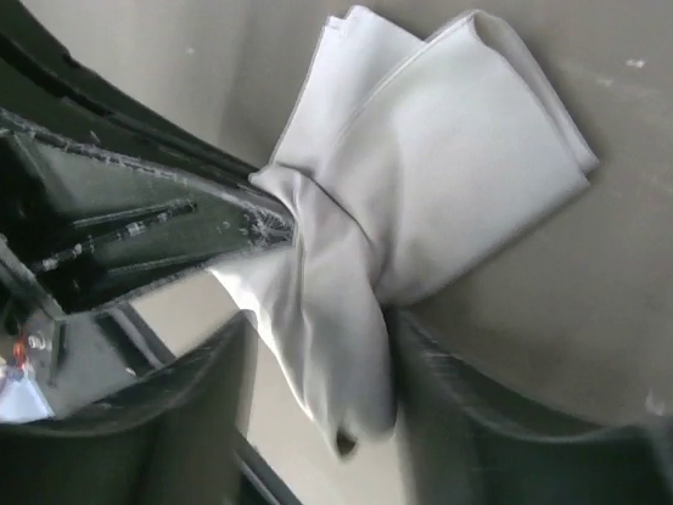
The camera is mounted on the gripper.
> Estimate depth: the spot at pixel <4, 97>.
About 11 cm.
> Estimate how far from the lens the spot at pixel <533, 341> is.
About 13 cm.
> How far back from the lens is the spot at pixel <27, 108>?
About 11 cm.
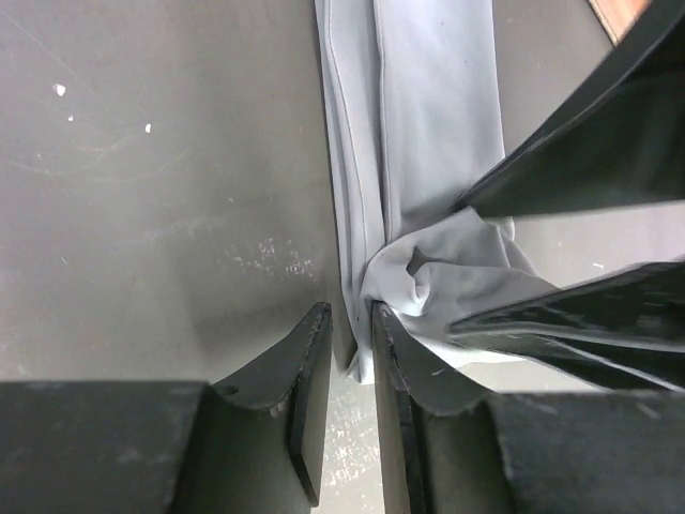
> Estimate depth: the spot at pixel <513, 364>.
About 22 cm.
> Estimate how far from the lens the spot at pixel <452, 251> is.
About 16 cm.
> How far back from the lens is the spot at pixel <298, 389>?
About 8 cm.
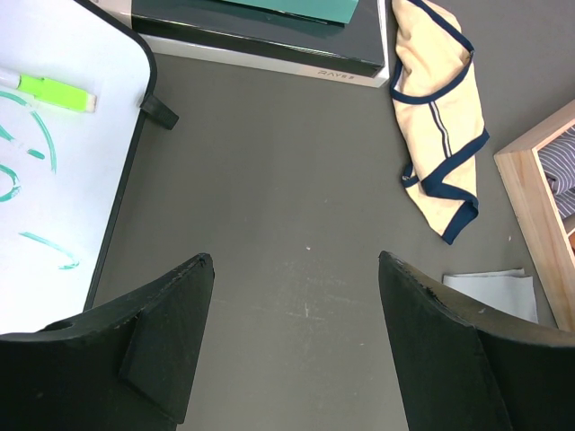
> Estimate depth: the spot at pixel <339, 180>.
About 35 cm.
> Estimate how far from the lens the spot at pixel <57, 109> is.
About 21 cm.
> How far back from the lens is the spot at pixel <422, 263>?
About 39 cm.
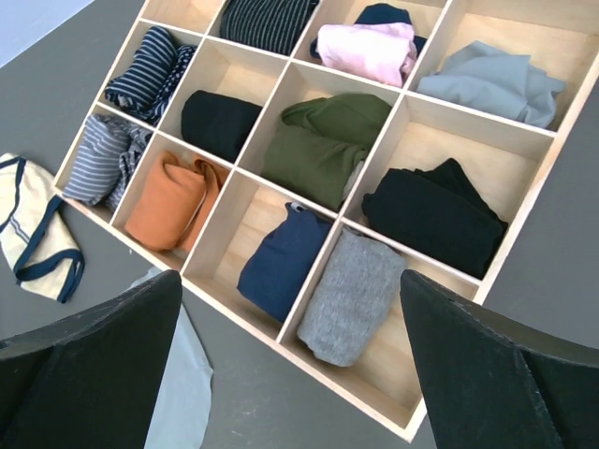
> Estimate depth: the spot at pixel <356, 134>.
About 29 cm.
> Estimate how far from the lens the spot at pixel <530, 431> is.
About 7 cm.
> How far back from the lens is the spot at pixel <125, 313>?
About 10 cm.
